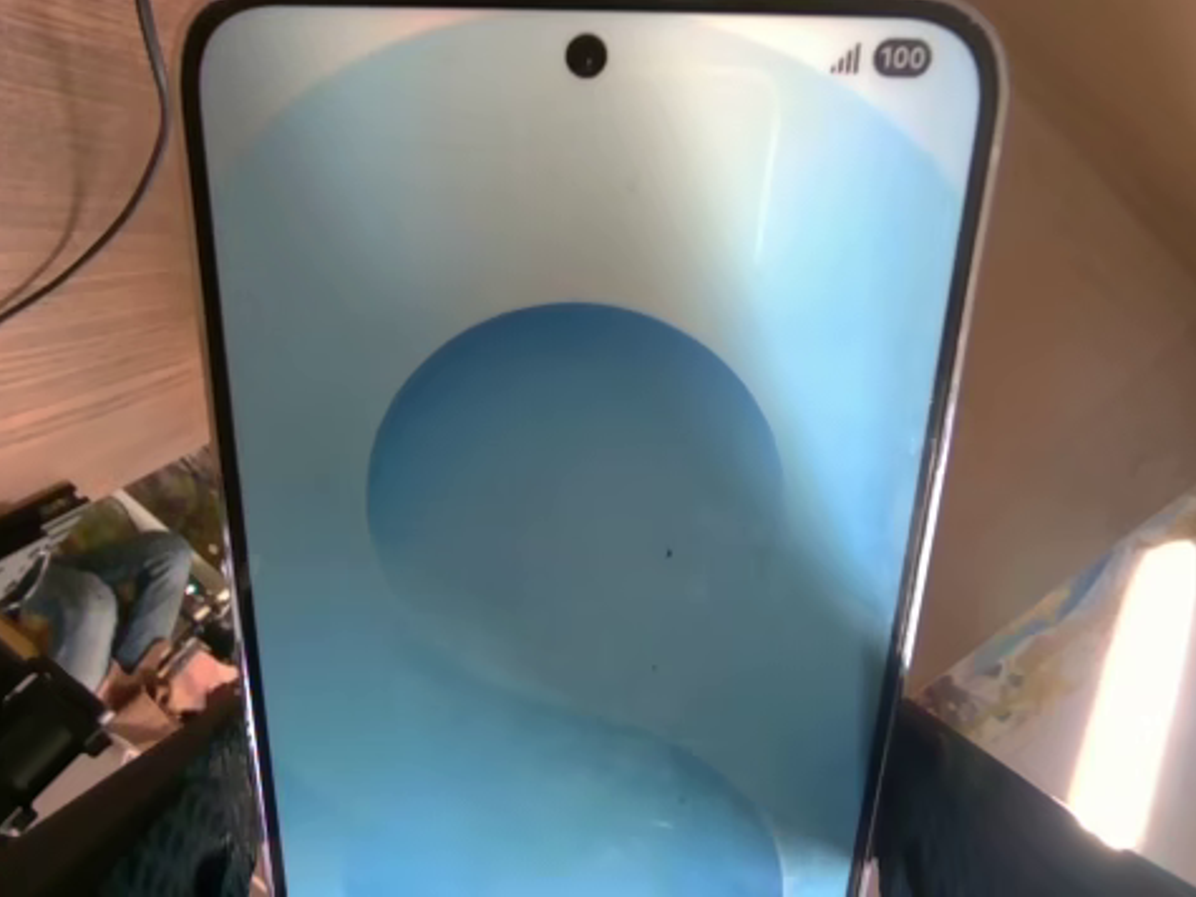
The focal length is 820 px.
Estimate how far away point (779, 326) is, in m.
0.077
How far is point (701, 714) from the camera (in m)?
0.090
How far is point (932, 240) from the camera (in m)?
0.074
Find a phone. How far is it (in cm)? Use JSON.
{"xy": [590, 212], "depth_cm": 7.6}
